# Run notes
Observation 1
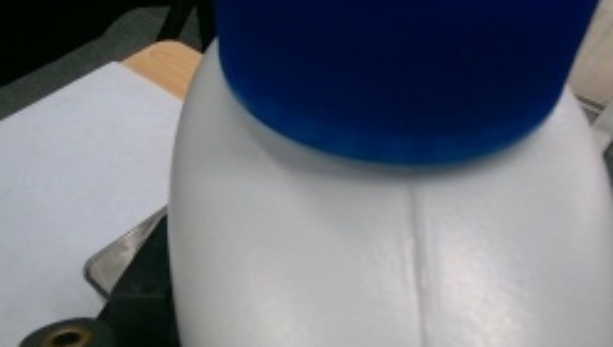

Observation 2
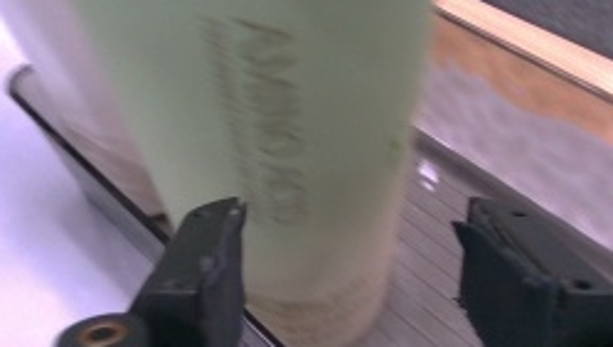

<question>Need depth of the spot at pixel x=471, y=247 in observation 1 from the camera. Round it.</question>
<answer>0.07 metres</answer>
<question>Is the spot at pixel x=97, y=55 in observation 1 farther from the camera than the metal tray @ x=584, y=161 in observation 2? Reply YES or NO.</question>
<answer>YES</answer>
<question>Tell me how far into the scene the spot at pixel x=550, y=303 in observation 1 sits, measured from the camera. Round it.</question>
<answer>0.06 metres</answer>
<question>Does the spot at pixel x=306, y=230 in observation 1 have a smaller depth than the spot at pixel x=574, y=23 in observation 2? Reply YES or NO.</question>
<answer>YES</answer>
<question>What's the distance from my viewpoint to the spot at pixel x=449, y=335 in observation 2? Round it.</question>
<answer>0.22 metres</answer>
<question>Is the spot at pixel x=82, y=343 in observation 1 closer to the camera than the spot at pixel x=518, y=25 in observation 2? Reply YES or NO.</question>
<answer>YES</answer>
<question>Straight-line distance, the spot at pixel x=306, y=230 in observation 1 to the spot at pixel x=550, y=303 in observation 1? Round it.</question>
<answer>0.03 metres</answer>
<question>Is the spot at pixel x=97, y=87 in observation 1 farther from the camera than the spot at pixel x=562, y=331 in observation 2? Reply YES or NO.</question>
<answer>YES</answer>
